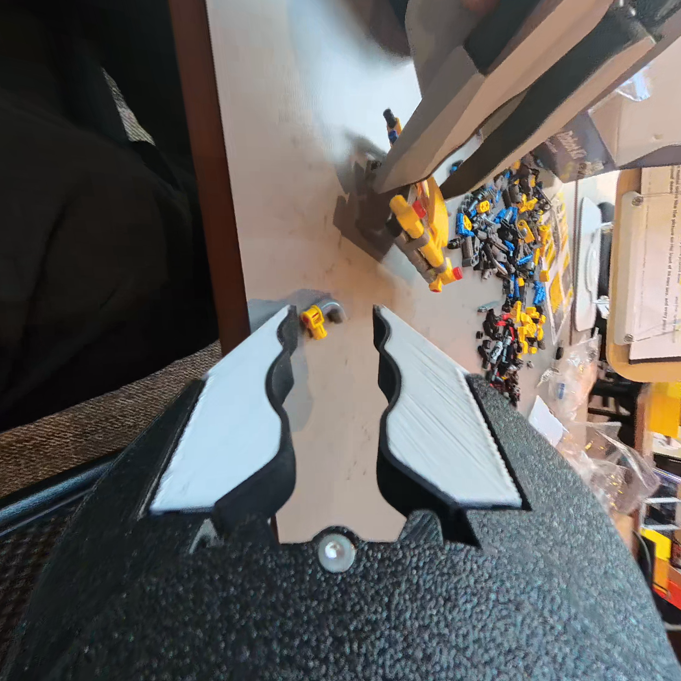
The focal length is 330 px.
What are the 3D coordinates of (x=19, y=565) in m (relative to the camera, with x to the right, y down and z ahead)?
(-0.092, 0.064, 0.092)

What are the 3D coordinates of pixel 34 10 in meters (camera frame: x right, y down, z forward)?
(-0.197, -0.212, 0.212)

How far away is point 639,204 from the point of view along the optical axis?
17.55 inches

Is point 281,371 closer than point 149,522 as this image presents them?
No

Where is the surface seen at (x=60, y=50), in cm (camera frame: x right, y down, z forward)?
(-19.7, -20.3, 23.1)

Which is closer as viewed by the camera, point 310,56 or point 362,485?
point 310,56

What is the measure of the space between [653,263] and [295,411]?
57.1 centimetres

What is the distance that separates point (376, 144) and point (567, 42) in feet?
0.327

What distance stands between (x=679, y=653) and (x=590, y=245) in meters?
0.794

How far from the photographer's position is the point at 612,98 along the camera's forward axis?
0.409m

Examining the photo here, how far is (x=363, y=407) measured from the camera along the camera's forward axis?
19.6 cm

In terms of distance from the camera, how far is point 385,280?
0.671 ft

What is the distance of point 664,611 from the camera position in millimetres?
2988

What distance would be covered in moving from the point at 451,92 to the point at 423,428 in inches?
4.60

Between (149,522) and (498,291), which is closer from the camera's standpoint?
(149,522)

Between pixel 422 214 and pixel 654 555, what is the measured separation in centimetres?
231.3

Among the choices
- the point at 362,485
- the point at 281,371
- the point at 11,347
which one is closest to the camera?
the point at 281,371

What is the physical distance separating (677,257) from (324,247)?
56.1 cm

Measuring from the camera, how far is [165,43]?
270mm

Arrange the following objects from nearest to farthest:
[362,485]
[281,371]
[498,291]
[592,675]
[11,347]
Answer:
[592,675]
[281,371]
[11,347]
[362,485]
[498,291]

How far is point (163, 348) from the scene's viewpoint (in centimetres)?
22.0

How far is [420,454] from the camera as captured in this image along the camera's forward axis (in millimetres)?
72

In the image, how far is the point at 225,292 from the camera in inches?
5.86
